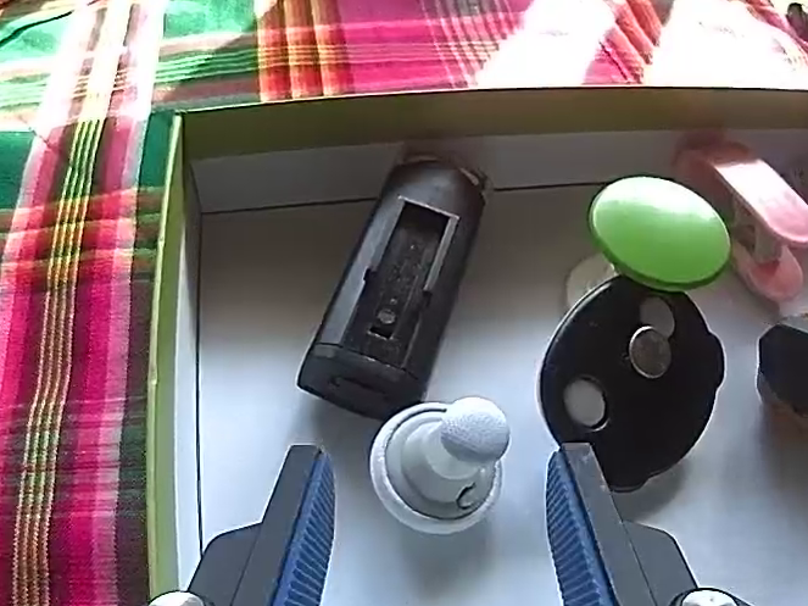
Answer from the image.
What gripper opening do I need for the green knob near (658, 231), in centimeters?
About 3.3 cm.
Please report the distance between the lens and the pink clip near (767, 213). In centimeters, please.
About 17.8 cm.
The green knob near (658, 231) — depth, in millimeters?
About 161 mm.
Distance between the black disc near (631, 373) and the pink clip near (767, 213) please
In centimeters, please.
About 6.2 cm.
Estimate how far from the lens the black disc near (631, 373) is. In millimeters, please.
About 153 mm.
